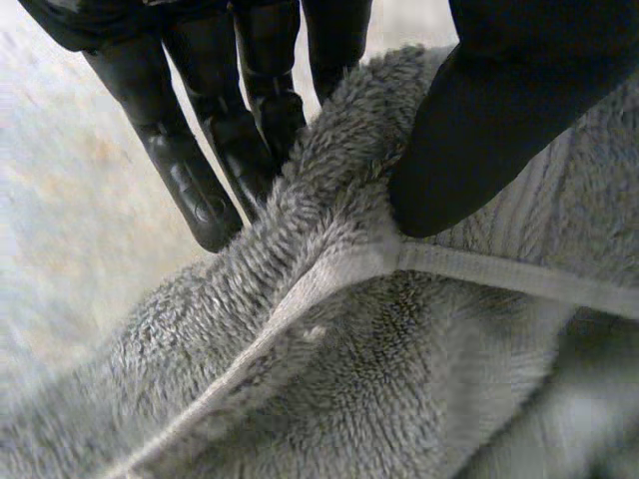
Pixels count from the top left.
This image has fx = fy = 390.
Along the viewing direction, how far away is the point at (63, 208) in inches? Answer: 18.3
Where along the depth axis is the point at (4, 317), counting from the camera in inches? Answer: 18.1
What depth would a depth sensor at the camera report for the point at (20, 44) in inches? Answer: 18.0
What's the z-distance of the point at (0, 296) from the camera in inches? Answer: 18.0
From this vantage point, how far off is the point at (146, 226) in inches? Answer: 18.8
